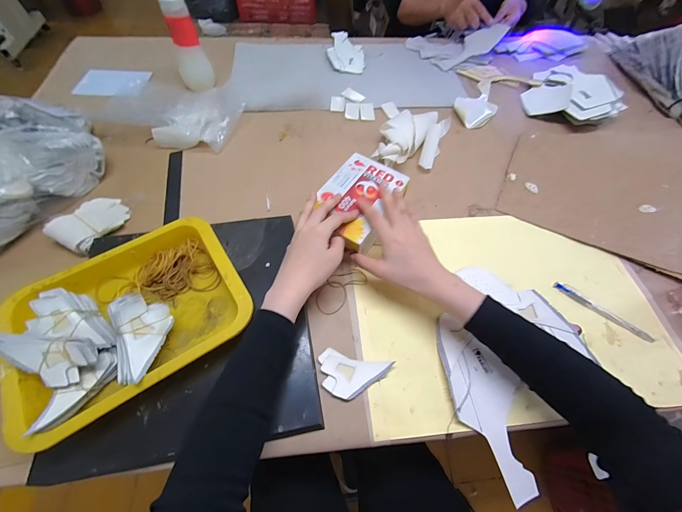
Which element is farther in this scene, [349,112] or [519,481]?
[349,112]

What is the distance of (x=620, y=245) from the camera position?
470 mm

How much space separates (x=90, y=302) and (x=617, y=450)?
603 millimetres

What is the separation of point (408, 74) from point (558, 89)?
33.8cm

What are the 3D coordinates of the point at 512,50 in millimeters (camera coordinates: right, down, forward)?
(458, -547, 765)

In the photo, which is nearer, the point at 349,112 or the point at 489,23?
the point at 349,112

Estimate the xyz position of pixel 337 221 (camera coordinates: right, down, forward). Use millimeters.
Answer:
(-5, -47, 389)

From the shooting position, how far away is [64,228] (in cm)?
42.6

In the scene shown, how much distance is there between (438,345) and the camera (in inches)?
15.56

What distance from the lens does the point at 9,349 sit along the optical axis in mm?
288

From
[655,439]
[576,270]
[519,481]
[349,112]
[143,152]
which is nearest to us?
[655,439]

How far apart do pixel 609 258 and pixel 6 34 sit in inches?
110.19

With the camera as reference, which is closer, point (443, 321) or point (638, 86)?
point (443, 321)

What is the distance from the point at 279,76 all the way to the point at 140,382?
67.5 centimetres

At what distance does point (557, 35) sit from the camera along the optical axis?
772 mm

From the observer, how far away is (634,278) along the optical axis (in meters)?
0.450

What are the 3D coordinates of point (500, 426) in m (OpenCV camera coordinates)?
(0.194, 0.207, 0.349)

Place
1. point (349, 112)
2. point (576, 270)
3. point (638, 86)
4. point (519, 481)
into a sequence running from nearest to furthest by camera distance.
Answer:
1. point (519, 481)
2. point (576, 270)
3. point (349, 112)
4. point (638, 86)

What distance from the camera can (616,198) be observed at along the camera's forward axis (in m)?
0.516

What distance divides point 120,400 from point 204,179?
14.56 inches

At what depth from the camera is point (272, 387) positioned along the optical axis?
1.030 ft

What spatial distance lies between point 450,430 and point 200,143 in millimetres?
625

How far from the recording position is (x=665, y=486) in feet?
0.832
